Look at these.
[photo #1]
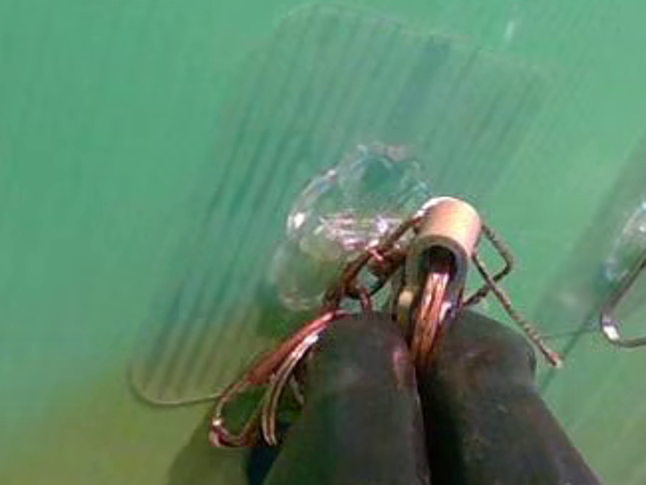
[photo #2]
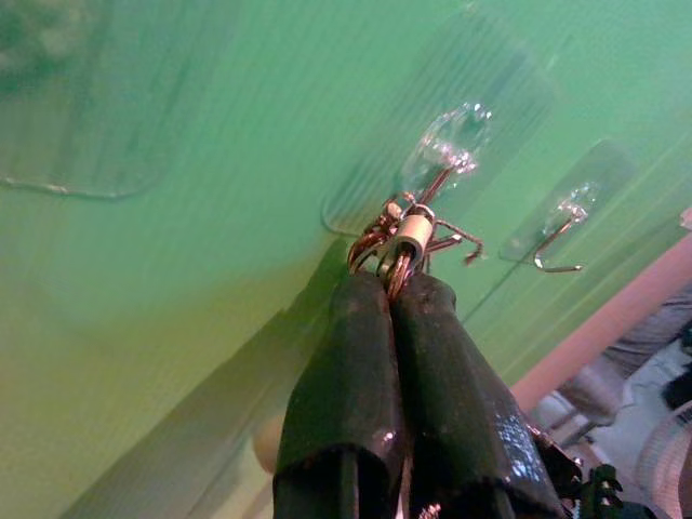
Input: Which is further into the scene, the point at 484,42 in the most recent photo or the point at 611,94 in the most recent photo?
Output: point at 611,94 in the most recent photo
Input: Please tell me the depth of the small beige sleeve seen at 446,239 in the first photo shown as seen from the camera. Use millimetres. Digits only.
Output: 98
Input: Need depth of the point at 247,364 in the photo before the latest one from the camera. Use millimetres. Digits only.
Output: 115
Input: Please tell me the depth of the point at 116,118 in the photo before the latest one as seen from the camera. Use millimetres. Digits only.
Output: 80
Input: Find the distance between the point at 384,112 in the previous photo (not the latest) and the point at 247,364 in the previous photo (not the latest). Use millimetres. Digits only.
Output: 40
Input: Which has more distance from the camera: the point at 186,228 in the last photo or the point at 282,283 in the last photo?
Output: point at 282,283 in the last photo
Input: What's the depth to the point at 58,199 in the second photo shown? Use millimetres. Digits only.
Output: 64
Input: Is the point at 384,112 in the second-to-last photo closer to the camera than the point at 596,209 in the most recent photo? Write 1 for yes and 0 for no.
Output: 1
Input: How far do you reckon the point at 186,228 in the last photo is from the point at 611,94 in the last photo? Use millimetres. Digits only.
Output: 124
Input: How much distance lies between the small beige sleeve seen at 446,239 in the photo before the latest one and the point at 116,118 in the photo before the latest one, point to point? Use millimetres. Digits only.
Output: 41
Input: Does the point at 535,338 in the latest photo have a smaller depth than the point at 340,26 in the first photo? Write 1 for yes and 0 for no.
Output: 0
